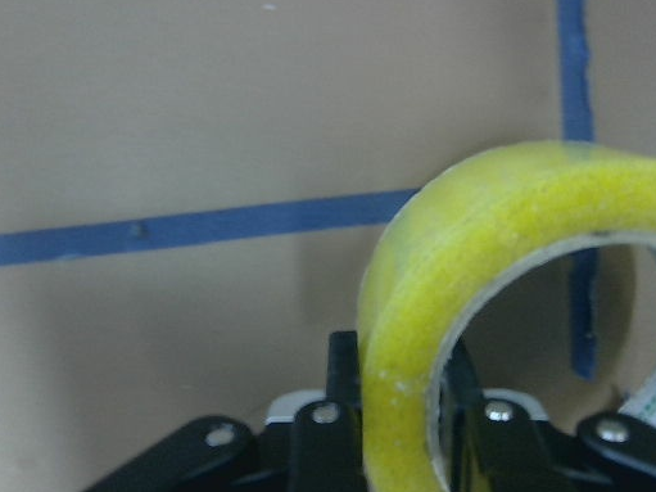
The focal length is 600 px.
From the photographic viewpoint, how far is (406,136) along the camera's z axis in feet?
0.569

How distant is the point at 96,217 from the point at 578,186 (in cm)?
13.3

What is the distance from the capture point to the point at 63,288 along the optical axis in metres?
0.184

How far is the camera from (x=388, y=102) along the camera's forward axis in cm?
17.1

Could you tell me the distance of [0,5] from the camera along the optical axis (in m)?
0.165

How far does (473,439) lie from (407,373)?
25 mm

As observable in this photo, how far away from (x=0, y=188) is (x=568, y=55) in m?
0.168

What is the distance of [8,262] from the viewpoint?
0.598ft

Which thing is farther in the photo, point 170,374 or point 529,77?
point 170,374

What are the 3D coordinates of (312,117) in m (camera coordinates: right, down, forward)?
(-0.004, -0.037, 0.172)

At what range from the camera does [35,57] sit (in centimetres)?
16.8

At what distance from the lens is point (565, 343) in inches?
7.47

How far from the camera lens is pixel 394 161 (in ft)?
0.574

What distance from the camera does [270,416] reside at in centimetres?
11.9

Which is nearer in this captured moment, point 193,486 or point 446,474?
point 193,486

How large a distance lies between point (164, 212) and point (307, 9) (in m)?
0.071

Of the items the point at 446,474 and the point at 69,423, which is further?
the point at 69,423

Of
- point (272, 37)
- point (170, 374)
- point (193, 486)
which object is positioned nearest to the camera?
point (193, 486)

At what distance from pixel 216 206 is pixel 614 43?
0.409 feet

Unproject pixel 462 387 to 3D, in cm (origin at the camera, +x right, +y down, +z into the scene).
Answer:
(2.9, 3.0, 12.7)

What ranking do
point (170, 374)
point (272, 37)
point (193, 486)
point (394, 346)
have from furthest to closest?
point (170, 374) → point (272, 37) → point (394, 346) → point (193, 486)

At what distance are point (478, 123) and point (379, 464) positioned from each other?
0.320 feet

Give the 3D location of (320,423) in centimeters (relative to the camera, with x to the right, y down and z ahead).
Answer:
(-0.1, 3.3, 11.1)
